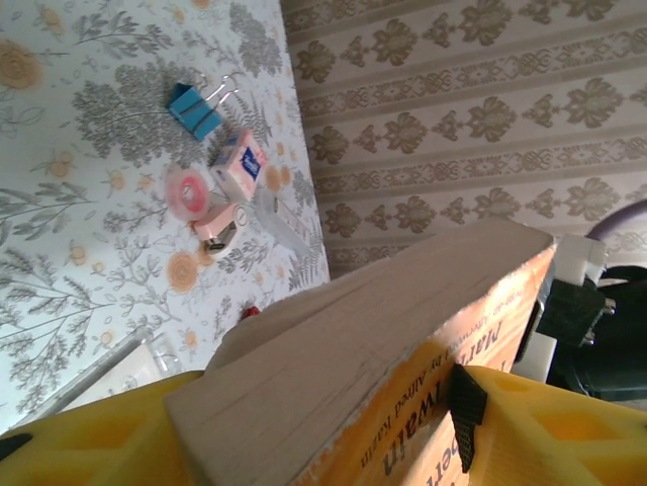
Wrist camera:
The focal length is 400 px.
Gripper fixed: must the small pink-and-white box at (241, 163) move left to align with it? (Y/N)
N
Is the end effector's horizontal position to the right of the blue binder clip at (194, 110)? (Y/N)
Y
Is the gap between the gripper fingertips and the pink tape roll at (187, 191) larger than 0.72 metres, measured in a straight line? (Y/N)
N
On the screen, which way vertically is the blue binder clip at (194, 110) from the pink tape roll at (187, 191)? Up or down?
up
